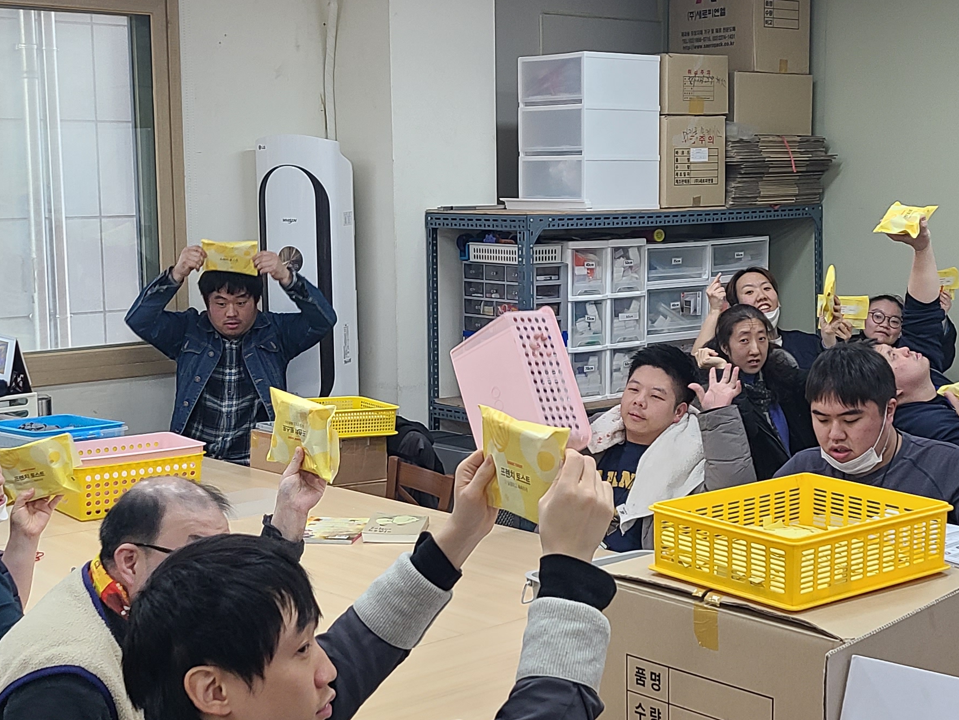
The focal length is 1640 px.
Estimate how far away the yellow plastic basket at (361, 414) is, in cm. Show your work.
Endpoints: (316, 397), (394, 432)
Real size ≈ 30.4 cm
Apparent size = √((394 - 316)² + (432 - 397)²) = 85 px
Distance = focal length · real size / apparent size = 1640 · 30.4 / 85 = 586.5 cm
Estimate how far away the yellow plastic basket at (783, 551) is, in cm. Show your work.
Endpoints: (654, 537), (943, 547)
Real size ≈ 45.2 cm
Apparent size = √((943 - 654)² + (547 - 537)²) = 289 px
Distance = focal length · real size / apparent size = 1640 · 45.2 / 289 = 256.5 cm
